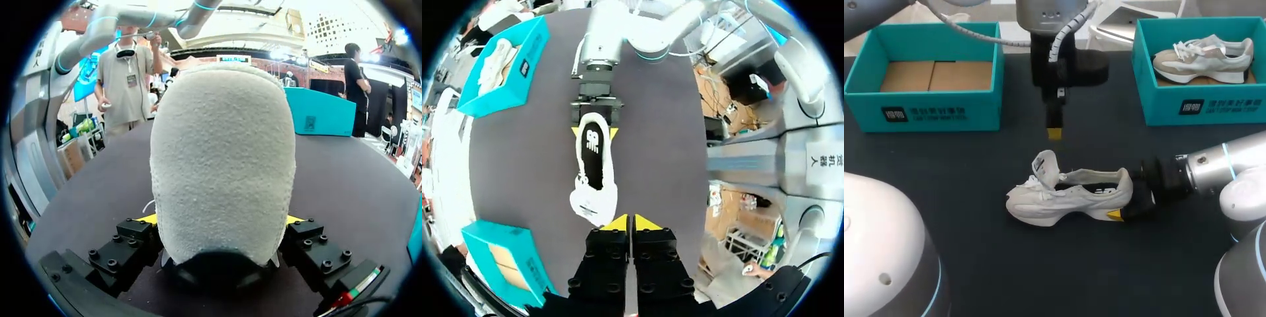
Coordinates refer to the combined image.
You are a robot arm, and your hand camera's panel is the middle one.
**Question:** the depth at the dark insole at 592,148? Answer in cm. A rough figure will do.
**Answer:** 33 cm

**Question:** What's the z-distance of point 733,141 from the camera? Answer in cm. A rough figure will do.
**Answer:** 67 cm

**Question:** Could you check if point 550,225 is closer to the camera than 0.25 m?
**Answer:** No

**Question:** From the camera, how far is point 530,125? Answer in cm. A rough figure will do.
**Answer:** 34 cm

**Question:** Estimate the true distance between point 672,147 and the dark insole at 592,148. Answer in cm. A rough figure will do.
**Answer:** 25 cm

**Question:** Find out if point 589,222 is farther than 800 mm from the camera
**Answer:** No

